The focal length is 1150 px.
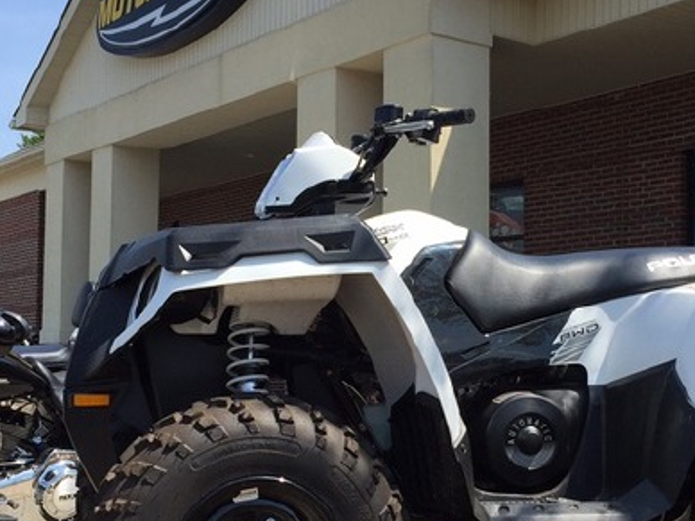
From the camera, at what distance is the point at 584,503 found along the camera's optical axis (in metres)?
3.21

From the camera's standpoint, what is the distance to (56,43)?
15928mm

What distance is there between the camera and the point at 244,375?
3212 millimetres

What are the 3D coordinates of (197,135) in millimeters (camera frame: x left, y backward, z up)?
(1867, -14439, 1564)

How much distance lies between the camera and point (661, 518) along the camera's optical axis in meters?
3.32

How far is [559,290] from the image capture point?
11.3 feet

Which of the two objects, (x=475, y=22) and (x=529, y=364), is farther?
(x=475, y=22)

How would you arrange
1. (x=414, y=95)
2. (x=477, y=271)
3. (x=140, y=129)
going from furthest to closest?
(x=140, y=129)
(x=414, y=95)
(x=477, y=271)

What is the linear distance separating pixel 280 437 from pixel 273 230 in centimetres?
54

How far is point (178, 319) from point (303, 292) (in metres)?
0.39

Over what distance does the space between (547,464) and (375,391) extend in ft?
1.99

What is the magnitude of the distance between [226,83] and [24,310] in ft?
30.7

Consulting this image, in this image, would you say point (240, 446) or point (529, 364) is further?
point (529, 364)

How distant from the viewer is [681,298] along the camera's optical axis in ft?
11.1

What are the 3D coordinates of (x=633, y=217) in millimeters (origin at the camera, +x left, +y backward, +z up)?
(-3070, -12281, 461)

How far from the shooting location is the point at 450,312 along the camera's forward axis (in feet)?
11.4

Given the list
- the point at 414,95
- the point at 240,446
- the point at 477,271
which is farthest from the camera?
the point at 414,95

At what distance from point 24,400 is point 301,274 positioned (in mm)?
3590

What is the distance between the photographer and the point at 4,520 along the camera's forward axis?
5.55 meters

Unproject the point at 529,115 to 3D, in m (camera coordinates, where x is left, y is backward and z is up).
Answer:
(-2.14, -13.48, 1.70)

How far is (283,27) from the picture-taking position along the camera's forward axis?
11.9 meters

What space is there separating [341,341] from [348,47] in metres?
7.65

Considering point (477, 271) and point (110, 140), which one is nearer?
point (477, 271)
